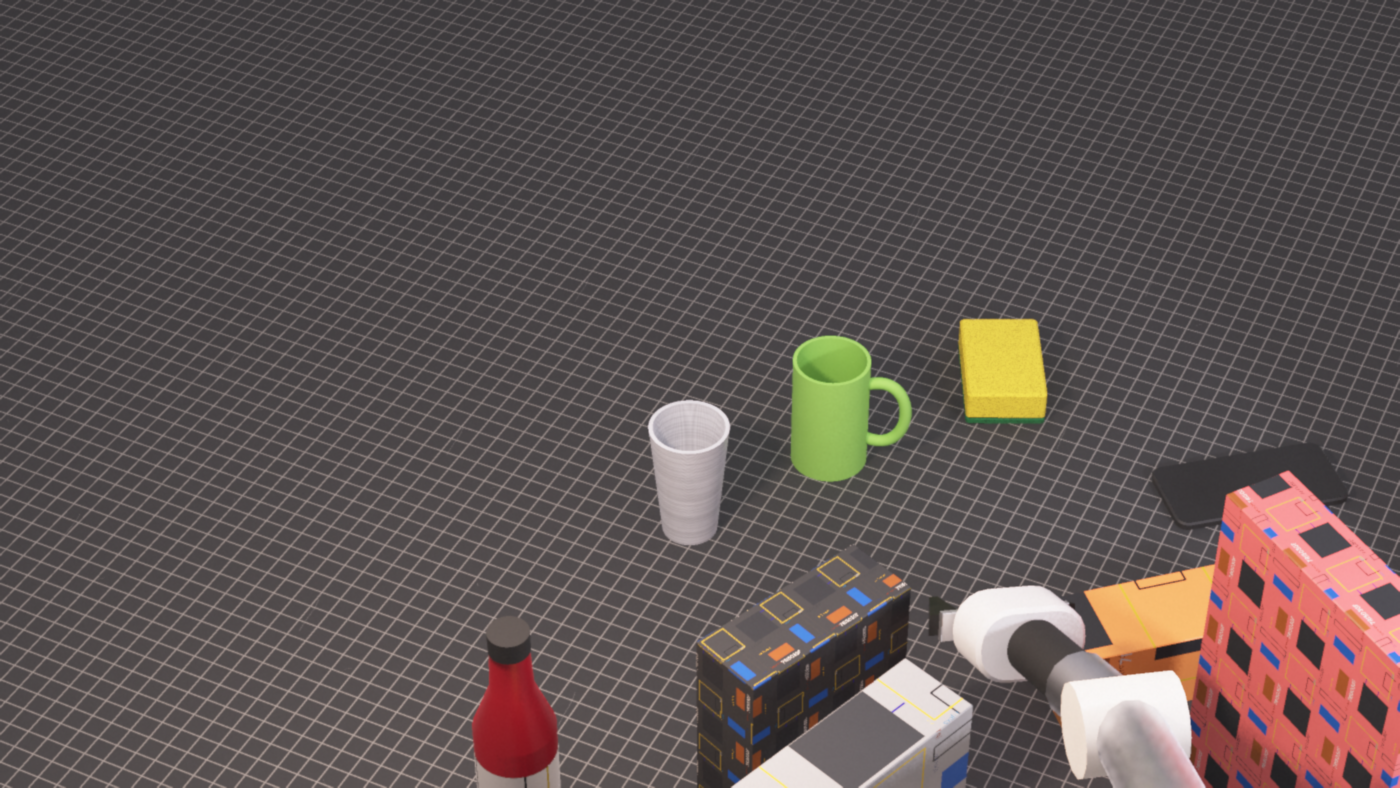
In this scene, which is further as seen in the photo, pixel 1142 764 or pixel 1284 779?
pixel 1284 779

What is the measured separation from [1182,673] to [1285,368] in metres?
0.438

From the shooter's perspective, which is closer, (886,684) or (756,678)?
(886,684)

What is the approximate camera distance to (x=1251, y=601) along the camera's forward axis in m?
1.877

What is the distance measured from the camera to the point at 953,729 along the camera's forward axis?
1.692 m

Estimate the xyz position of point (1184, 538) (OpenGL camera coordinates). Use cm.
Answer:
(40.4, -12.1, -224.3)

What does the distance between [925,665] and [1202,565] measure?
0.858 ft

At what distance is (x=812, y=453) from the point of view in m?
2.283

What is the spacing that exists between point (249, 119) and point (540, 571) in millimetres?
732

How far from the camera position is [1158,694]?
1.719m

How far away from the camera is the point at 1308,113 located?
107.05 inches

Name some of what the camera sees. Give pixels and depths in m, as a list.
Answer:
- box (795, 662): 1.856 m
- bottle (514, 716): 1.866 m

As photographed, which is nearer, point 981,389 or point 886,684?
point 886,684

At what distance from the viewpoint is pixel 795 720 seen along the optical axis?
1895 mm

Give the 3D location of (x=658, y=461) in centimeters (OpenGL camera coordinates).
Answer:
(-3.4, -5.5, -218.5)

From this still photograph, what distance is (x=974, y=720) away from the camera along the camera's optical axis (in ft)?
6.849

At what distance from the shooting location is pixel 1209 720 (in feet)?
6.505

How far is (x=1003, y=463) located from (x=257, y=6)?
41.00 inches
